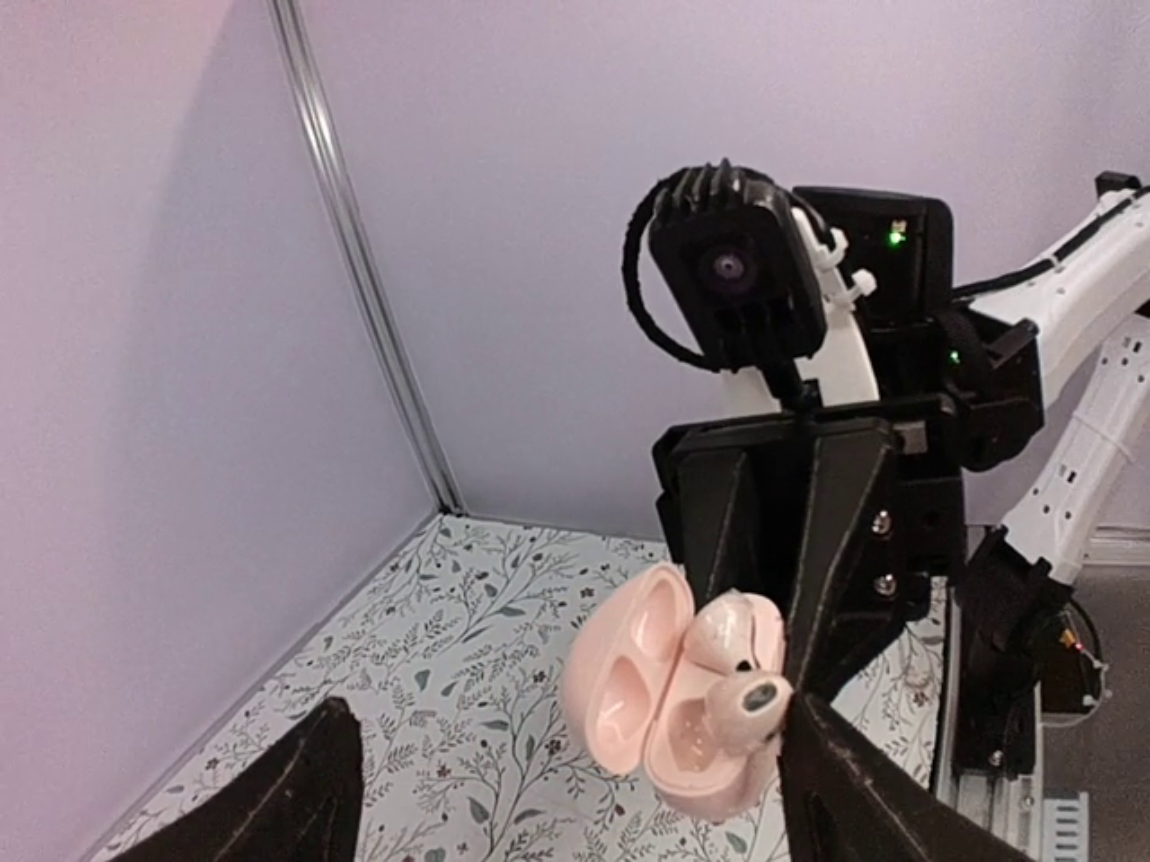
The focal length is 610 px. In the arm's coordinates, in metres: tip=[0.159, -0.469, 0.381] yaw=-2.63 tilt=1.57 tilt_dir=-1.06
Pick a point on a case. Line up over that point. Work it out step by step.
Case: at (692, 764)
Going straight down, the gripper lands at: (585, 767)
Offset right in the image ≈ 0.019 m
Offset up in the image ≈ 0.001 m
Image right, in the arm's axes = (cos(yaw), sin(yaw)) = (cos(-2.63), sin(-2.63)) = (-0.872, -0.490)
Image up, in the arm's axes = (-sin(yaw), cos(yaw)) = (0.490, -0.872)
Move = offset right × image right + offset up × image up = 0.019 × (-0.872, -0.490) + 0.001 × (0.490, -0.872) = (-0.016, -0.010) m
Goal = tip + move = (0.159, -0.469) + (-0.016, -0.010) = (0.143, -0.479) m
Length of the move = √((-0.016)² + (-0.010)²) = 0.019 m
Lined up before the move (within 0.02 m)? 0.019 < 0.02, so yes
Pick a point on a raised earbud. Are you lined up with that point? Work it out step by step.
Raised earbud: at (750, 694)
Going straight down, the gripper lands at: (585, 767)
Offset right in the image ≈ 0.032 m
Offset up in the image ≈ 0.007 m
Image right, in the arm's axes = (cos(yaw), sin(yaw)) = (cos(-2.63), sin(-2.63)) = (-0.872, -0.490)
Image up, in the arm's axes = (-sin(yaw), cos(yaw)) = (0.490, -0.872)
Move = offset right × image right + offset up × image up = 0.032 × (-0.872, -0.490) + 0.007 × (0.490, -0.872) = (-0.024, -0.022) m
Goal = tip + move = (0.159, -0.469) + (-0.024, -0.022) = (0.135, -0.491) m
Length of the move = √((-0.024)² + (-0.022)²) = 0.033 m
Lined up (within 0.02 m)? 0.033 ≥ 0.02, so no
